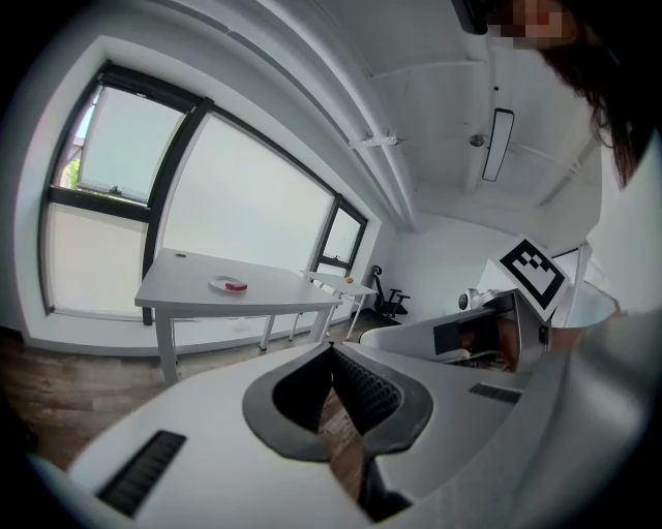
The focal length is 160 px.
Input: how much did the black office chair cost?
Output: can't tell from a photo
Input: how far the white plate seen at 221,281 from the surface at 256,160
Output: 113 cm
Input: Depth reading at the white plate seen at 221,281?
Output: 55 cm
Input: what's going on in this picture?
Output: it's a wide fisheye view from a gripper in a bright white room, with white tables by big windows, a small plate with something red on it, and part of a person at the upper right.
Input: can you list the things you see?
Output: white tables, a plate with something red, a black office chair, windows with shades, a ceiling light, a black and white square marker, the gripper and part of a person.
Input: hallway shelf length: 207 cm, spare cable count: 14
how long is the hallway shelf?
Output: 207 cm
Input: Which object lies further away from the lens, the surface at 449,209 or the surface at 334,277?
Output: The surface at 449,209
